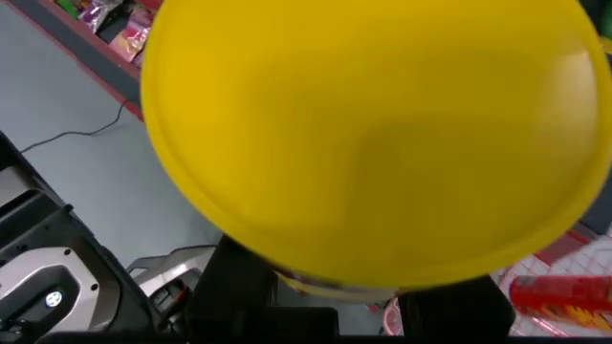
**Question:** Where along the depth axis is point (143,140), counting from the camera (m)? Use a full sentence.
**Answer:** Along the camera's viewing axis, point (143,140) is 1.36 m out.

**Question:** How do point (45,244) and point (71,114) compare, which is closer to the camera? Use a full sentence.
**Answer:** From the camera's viewpoint, the closer of point (45,244) and point (71,114) is point (45,244).

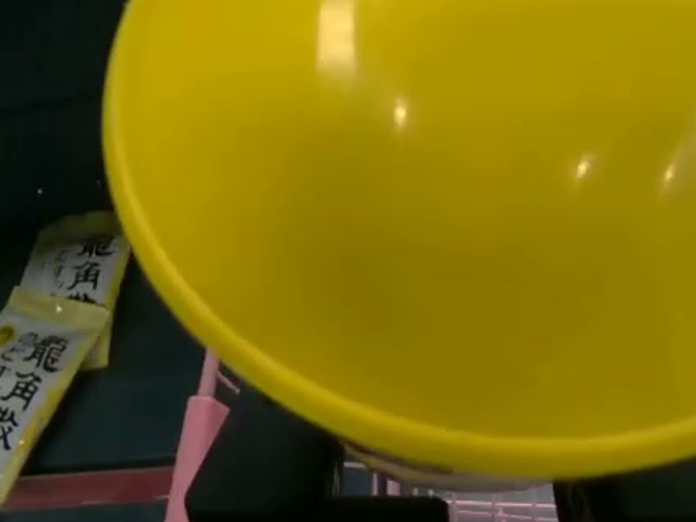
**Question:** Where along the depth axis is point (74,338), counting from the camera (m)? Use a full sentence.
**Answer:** Along the camera's viewing axis, point (74,338) is 0.55 m out.

